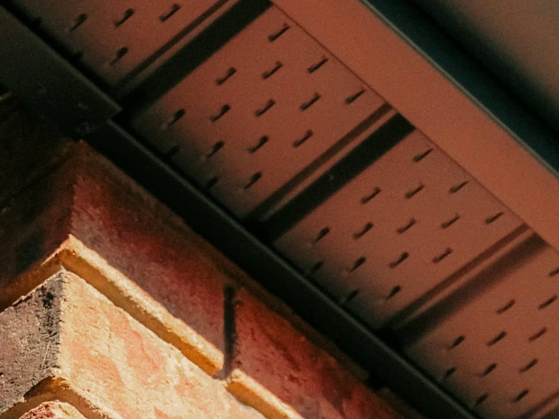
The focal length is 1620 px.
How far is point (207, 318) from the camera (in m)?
0.800
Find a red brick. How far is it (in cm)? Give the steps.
Location: (147, 244)
Edge pixels: (68, 163), (223, 350)
Size in the image = √((223 − 68)² + (350 − 163)²) = 243 px
True size ≈ 12.0 cm
Depth = focal length × true size / size in the image = 1620 × 12.0 / 243 = 80.0 cm
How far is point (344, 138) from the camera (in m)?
0.789
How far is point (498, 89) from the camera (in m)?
0.738
